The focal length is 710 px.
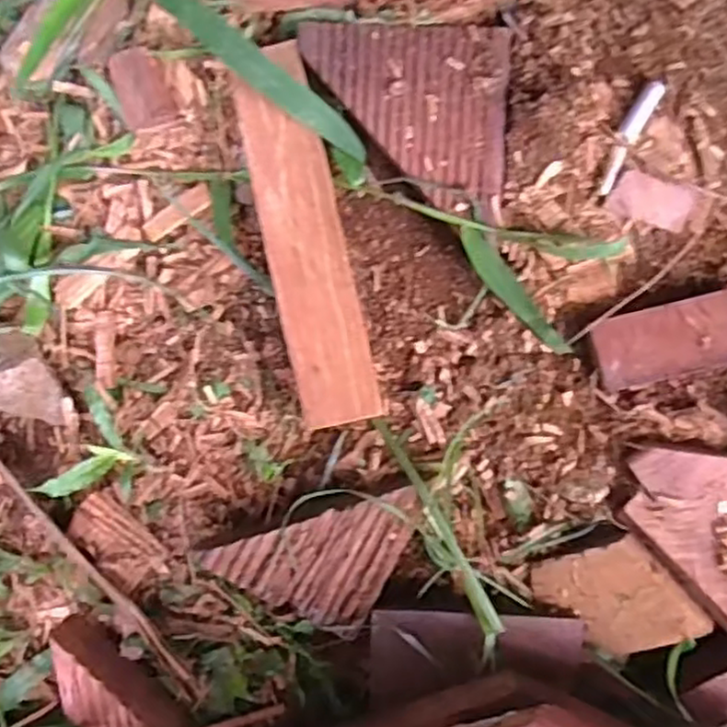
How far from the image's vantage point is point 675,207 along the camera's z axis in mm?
305

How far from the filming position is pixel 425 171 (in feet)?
0.98

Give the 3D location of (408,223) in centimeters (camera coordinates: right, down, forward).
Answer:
(2.0, -6.3, 32.0)

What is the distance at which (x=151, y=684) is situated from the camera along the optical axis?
0.959ft

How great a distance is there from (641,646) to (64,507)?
24.5cm

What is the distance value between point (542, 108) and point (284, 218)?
0.12 m

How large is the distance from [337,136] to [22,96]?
0.15m

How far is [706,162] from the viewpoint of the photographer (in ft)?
1.01

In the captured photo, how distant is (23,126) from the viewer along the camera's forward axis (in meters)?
0.32

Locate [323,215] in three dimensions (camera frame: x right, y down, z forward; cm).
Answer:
(-1.6, -5.9, 28.4)

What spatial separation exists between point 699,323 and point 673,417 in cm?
4.0

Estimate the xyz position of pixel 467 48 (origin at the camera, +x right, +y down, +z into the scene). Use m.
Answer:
(0.043, -0.130, 0.292)

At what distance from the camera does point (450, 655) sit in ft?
0.91

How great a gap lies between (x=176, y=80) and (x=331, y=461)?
17.4 centimetres

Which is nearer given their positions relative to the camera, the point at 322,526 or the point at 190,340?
the point at 322,526

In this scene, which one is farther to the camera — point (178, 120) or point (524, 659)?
point (178, 120)

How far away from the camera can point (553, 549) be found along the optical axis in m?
0.29

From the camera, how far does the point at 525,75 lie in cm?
29.3

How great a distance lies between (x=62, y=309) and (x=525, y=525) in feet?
0.72

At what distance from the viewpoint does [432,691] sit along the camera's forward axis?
27.7 centimetres
